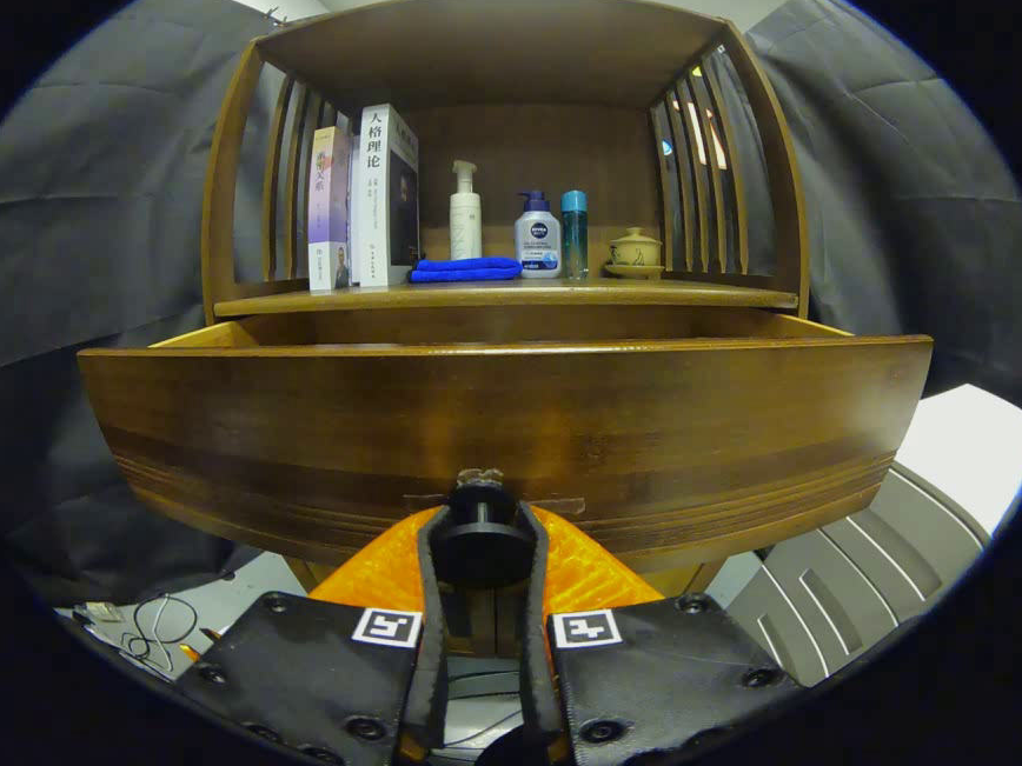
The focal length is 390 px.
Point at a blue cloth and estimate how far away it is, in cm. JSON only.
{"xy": [488, 267], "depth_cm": 45.8}
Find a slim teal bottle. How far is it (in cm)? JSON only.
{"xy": [571, 205], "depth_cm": 48.3}
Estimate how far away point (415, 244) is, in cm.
52.8
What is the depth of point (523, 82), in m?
0.450
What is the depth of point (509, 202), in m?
0.581
